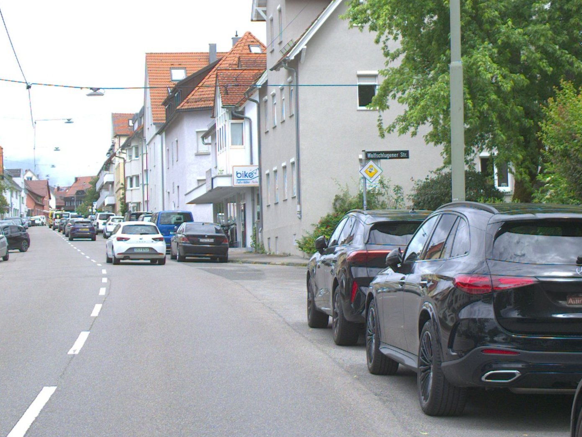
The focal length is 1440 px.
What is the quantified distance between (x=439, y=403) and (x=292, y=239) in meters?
44.8

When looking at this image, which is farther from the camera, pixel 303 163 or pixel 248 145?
pixel 248 145

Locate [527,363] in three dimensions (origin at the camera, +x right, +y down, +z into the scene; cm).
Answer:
(161, 98, 981)

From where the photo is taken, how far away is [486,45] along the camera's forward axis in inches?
1312

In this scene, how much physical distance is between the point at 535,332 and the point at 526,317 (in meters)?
0.12

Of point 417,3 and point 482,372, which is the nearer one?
point 482,372

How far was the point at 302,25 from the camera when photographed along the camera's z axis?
53.1 meters

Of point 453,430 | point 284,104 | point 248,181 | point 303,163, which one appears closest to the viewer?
point 453,430

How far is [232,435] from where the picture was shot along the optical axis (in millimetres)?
9791

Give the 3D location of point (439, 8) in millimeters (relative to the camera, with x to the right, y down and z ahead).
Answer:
(3408, -4789, 33161)

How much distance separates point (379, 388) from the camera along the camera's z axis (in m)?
12.6

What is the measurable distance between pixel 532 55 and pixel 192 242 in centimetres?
2099

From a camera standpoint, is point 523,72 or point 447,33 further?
point 447,33

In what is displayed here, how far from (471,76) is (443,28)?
17.3ft

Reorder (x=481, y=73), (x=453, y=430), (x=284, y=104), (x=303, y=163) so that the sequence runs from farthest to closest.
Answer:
(x=284, y=104) > (x=303, y=163) > (x=481, y=73) > (x=453, y=430)

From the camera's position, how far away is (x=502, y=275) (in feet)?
33.7

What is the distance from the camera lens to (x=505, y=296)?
10163 mm

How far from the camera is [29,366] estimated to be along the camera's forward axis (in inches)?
561

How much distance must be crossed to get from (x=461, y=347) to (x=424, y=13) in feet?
78.7

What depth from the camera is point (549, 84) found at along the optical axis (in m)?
38.6

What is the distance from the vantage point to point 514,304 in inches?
395

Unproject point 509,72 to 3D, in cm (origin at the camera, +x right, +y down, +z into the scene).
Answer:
(487, -323, 3217)

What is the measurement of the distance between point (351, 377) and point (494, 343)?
3.52m
